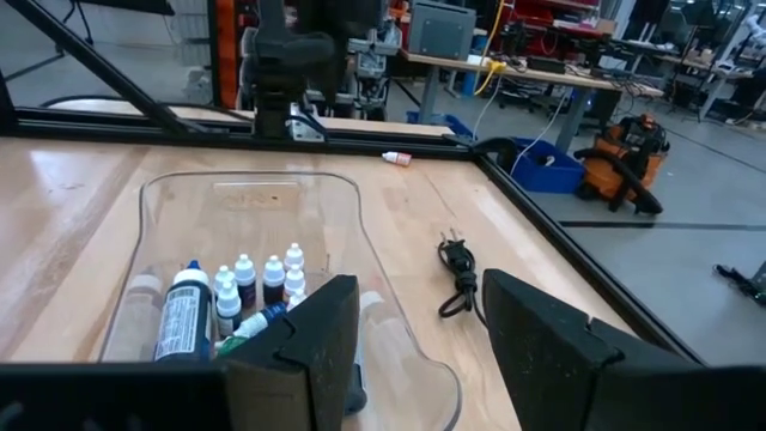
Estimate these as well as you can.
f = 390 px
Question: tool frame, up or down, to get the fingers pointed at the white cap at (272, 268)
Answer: down

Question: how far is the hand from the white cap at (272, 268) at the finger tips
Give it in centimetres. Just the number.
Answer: 23.9

